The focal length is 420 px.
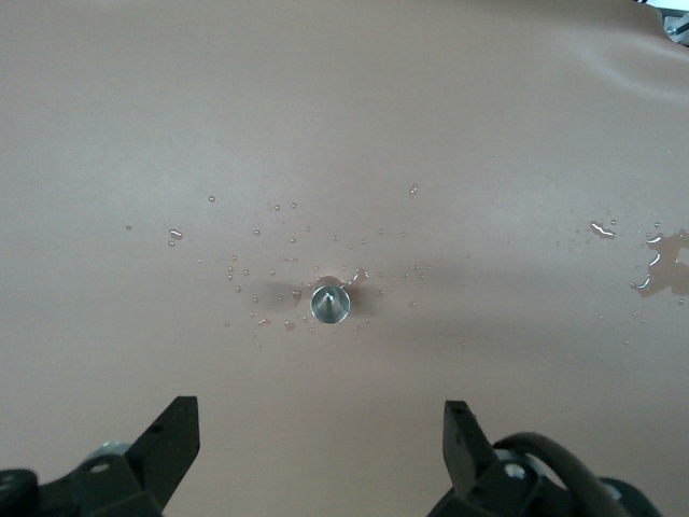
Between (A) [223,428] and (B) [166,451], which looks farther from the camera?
(A) [223,428]

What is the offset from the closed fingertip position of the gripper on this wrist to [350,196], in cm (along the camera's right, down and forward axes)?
(1.4, -15.9, 44.5)

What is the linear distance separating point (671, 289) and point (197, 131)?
0.758 m

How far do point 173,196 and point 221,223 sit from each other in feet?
0.252

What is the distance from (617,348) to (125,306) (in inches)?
29.86

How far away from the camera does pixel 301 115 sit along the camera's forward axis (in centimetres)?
59.4

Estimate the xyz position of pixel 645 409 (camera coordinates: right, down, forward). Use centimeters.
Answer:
(48.0, 23.7, 66.6)

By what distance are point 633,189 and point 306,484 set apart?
2.230ft

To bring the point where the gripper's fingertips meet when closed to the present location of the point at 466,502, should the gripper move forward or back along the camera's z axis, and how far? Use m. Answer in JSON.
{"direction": "back", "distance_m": 0.079}

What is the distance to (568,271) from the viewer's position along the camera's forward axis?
637 millimetres

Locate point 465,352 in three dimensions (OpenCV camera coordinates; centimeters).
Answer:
(18.1, 13.8, 64.1)

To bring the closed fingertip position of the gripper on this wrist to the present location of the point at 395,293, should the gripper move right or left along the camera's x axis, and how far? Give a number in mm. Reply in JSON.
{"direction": "right", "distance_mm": 82}

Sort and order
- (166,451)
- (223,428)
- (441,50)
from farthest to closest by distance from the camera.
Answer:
(223,428), (441,50), (166,451)

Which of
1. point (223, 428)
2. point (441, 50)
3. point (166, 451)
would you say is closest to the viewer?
point (166, 451)

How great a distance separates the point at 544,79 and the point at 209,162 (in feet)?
1.639

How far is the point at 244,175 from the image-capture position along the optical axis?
599mm

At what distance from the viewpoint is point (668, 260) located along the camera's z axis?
0.643 meters

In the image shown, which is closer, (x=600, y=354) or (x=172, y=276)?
(x=172, y=276)

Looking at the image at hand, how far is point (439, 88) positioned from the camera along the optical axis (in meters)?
0.599

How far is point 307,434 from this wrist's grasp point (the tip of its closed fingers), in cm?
52.4

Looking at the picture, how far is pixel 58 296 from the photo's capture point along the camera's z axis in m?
0.605

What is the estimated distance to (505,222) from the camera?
0.624 m

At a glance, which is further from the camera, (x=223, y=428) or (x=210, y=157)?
(x=223, y=428)

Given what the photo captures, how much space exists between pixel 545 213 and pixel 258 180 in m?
0.428

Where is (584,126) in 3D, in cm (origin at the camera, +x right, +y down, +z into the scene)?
(35.1, -20.3, 61.4)

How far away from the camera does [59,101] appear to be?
576mm

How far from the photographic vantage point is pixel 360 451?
65.0cm
